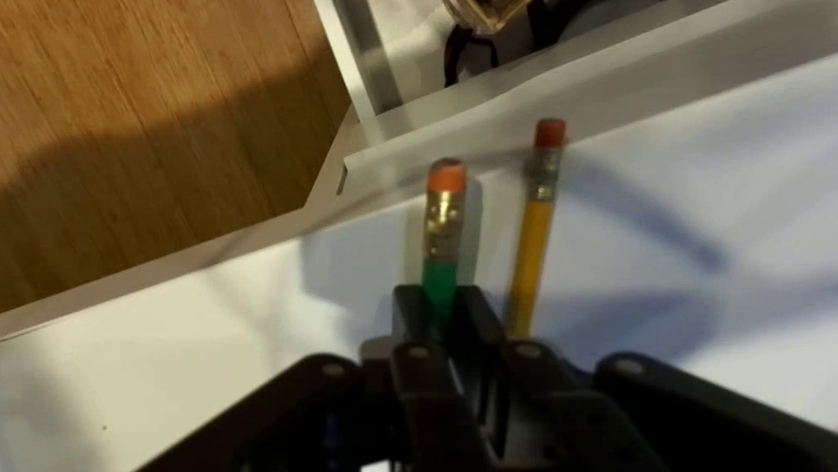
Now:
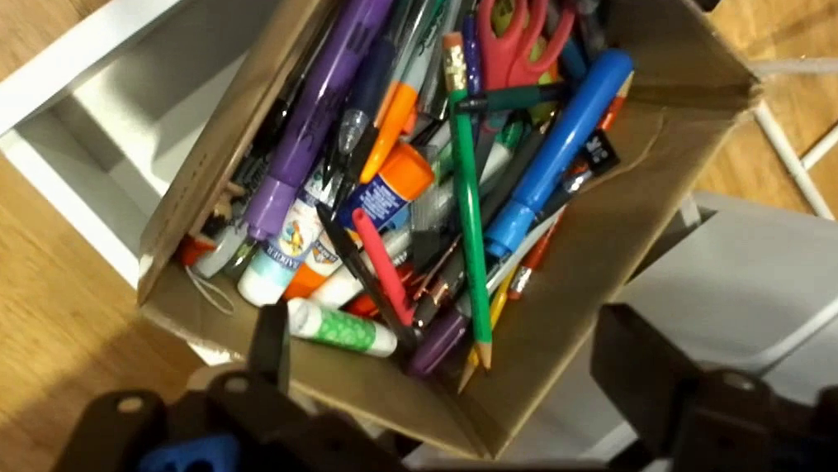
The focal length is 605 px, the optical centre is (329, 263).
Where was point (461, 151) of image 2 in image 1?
out of view
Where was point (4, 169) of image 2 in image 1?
out of view
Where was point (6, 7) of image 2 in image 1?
out of view
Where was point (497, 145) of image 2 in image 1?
out of view
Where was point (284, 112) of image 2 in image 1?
out of view
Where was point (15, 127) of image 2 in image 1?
out of view
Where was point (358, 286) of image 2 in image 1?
out of view
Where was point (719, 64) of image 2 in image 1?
out of view
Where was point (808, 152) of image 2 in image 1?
out of view
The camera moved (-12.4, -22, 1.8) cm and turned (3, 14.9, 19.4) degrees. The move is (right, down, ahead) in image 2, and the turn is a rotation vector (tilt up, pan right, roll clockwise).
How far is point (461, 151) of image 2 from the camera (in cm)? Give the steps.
In image 1: out of view, so can't triangulate
Estimated depth: about 29.5 cm
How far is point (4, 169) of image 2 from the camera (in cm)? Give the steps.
In image 1: out of view, so can't triangulate
Estimated depth: about 71.3 cm
